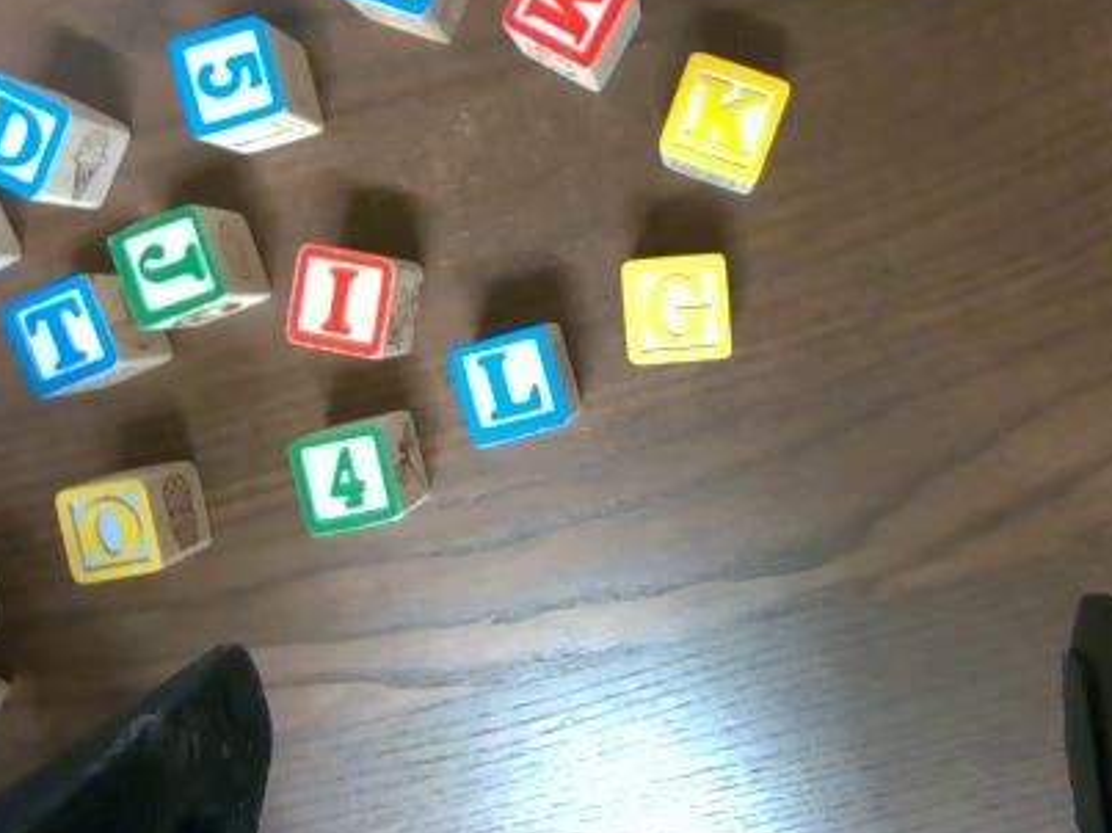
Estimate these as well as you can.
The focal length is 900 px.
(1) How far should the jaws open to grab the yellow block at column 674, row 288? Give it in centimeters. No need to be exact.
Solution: Width-wise, the yellow block at column 674, row 288 comes in at 3 cm.
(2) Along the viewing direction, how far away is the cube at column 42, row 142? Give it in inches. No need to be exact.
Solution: The camera sees the cube at column 42, row 142 at a depth of 11 in.
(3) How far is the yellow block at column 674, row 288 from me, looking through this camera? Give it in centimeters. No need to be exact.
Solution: The yellow block at column 674, row 288 is at a depth of 26 cm.
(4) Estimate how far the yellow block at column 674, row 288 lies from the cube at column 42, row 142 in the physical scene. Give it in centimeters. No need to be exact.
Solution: The direct distance between the cube at column 42, row 142 and the yellow block at column 674, row 288 works out to 20 cm.
